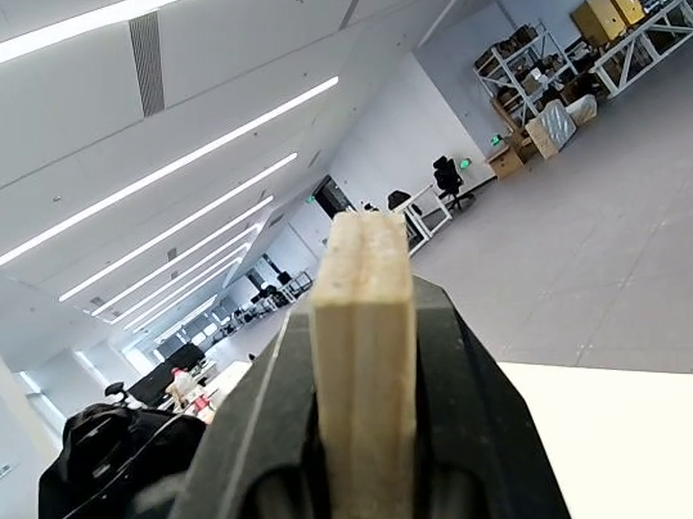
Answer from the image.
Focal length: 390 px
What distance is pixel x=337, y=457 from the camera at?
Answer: About 2.4 in
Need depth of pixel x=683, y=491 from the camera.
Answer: About 12.5 in
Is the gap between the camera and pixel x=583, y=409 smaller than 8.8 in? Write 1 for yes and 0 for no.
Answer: 0
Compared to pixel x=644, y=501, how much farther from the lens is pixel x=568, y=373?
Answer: About 7.9 in
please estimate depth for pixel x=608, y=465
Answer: About 15.1 in
